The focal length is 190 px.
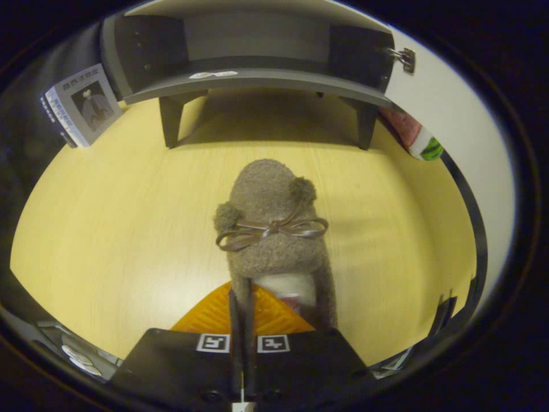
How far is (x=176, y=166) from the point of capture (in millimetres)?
124

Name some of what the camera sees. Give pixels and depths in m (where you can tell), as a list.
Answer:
- slipper (270, 229)
- shoe cabinet (247, 63)
- pale wood floor (104, 241): 0.084 m

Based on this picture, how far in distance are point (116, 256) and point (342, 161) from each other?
184 millimetres

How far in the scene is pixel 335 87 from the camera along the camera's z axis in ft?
0.291

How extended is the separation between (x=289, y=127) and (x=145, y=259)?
0.170 m

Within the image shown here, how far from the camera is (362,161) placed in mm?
152

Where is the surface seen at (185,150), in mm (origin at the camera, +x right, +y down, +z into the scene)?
(-71, -54, 135)

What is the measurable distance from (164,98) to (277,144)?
0.100 metres

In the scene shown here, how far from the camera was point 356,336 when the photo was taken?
0.243 feet

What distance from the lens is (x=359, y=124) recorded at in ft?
0.456

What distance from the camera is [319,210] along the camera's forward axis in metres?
0.116

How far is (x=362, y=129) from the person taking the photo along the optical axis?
0.140 metres

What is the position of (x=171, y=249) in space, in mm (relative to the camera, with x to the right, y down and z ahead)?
(-57, 28, 91)

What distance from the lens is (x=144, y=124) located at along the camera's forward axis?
6.25 inches

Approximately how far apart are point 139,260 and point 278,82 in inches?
5.66

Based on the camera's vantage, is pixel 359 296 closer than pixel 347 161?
Yes

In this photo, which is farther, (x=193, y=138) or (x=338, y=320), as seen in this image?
(x=193, y=138)

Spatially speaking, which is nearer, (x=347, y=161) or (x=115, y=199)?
(x=115, y=199)
